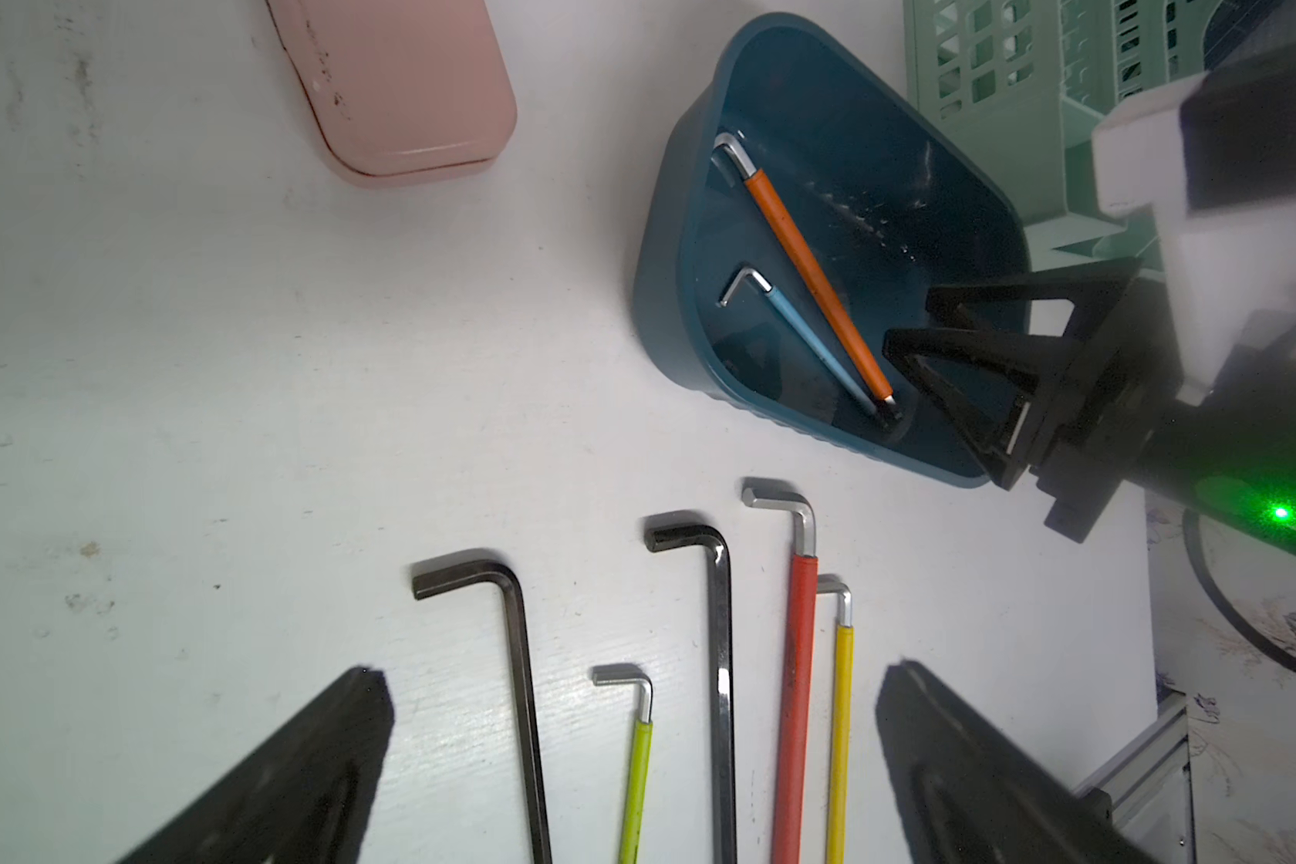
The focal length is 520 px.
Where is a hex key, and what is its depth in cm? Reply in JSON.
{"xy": [484, 569], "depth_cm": 21.4}
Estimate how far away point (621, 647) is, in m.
0.251
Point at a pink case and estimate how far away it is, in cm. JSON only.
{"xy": [376, 4], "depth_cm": 18.1}
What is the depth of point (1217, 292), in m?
0.158
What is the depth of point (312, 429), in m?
0.193
